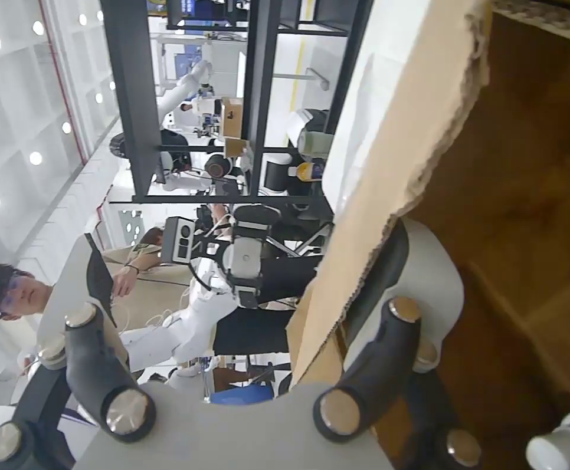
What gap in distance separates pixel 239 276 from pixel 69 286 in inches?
12.28

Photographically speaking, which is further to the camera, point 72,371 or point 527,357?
point 527,357

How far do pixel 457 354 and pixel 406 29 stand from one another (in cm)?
40.7

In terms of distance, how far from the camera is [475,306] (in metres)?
0.289

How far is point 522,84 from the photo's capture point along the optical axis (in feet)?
0.527

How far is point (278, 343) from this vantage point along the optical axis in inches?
36.66

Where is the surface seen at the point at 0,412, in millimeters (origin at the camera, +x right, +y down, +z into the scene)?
(-435, 279, 390)

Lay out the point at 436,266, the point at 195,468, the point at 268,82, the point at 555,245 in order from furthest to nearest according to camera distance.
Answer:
the point at 268,82, the point at 555,245, the point at 436,266, the point at 195,468

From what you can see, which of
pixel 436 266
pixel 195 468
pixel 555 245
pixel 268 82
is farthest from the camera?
pixel 268 82

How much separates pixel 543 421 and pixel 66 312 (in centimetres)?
32.2

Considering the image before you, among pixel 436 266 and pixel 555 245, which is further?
pixel 555 245

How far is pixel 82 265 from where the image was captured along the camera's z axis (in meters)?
0.089

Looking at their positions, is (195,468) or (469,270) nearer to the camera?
(195,468)

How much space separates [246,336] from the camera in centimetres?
89.4

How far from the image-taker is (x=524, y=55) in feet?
0.482

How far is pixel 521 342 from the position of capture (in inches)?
10.18

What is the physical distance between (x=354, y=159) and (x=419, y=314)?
503 millimetres

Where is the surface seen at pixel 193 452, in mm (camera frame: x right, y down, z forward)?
(-18, 43, 57)

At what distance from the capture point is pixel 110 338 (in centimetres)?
7.5

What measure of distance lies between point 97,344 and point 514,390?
30.2cm

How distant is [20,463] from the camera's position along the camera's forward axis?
0.058m

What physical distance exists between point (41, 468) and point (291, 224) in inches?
65.87

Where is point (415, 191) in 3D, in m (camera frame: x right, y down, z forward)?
(0.038, -0.012, 0.088)
